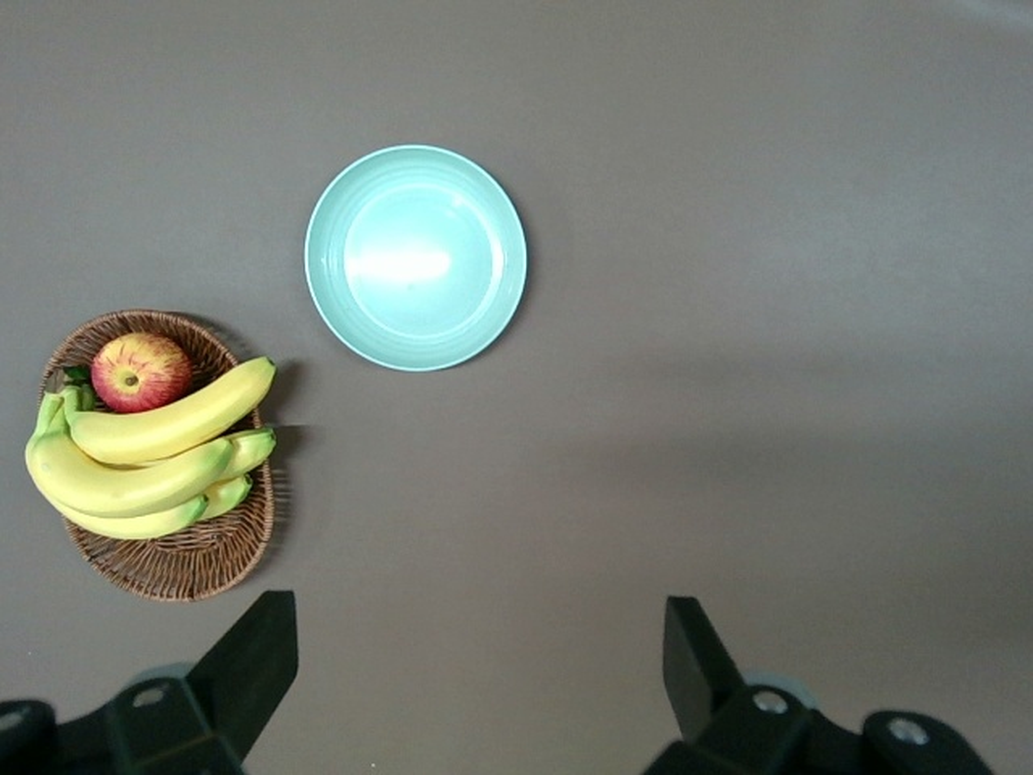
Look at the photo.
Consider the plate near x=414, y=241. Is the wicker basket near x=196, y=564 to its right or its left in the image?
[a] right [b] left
[b] left
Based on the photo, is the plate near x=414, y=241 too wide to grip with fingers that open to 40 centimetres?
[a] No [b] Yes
[a] No
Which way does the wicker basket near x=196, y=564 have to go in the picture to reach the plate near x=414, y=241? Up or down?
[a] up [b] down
[a] up
